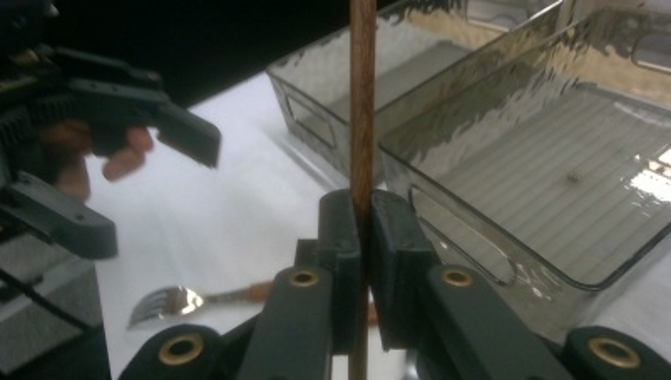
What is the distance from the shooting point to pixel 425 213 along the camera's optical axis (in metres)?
0.265

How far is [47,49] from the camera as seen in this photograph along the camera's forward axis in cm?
19.3

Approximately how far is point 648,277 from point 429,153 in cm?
16.1

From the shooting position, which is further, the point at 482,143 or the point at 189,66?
the point at 189,66

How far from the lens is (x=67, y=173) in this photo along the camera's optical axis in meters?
0.203

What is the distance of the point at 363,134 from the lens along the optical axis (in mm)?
87

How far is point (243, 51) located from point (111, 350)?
0.805 metres

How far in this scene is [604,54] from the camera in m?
0.345

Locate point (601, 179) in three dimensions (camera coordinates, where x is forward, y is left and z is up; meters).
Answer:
(0.287, -0.208, 0.008)

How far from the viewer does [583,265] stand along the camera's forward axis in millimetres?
243

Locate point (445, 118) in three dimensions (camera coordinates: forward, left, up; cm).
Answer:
(28.2, -8.5, 5.5)

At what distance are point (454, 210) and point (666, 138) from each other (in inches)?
9.04

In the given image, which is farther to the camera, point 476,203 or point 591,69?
point 591,69

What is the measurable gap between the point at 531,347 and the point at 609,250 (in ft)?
0.826

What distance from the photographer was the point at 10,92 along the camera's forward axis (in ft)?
0.546

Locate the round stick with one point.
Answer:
(360, 101)

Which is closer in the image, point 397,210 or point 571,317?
point 397,210

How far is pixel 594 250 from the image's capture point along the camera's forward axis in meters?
0.249
